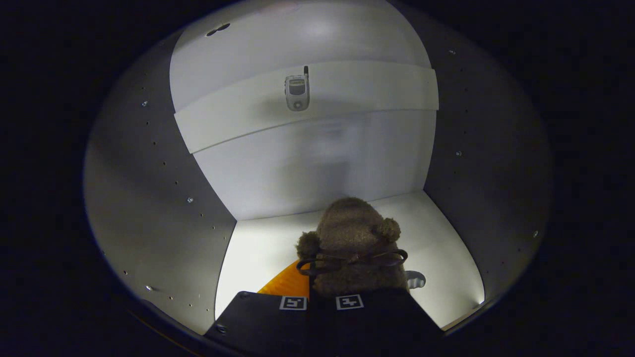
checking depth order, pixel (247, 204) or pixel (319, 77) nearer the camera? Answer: pixel (319, 77)
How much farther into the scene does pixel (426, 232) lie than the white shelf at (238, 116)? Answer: 1.0 in
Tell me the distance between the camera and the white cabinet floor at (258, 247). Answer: 8.3 in
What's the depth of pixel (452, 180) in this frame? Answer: 6.3 in
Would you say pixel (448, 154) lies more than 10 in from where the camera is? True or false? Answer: false
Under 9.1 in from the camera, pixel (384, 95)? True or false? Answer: true
